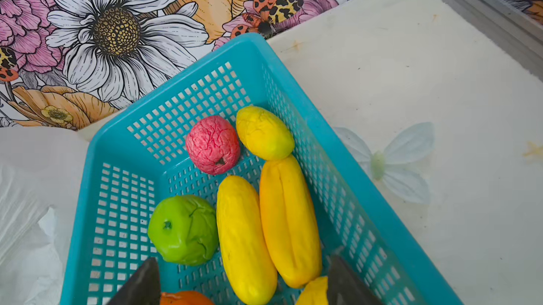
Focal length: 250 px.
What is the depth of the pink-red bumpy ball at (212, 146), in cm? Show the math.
Real size: about 6.3 cm
Endpoints: (191, 159), (236, 132)
Size in pixels = sqrt((236 - 191)^2 + (159 - 132)^2) = 52 px
Distance from the camera = focal length * real size / size in pixels = 250 * 6.3 / 52 = 30.3 cm
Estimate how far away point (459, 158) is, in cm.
24.2
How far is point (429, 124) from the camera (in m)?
0.270
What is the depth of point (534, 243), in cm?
19.0
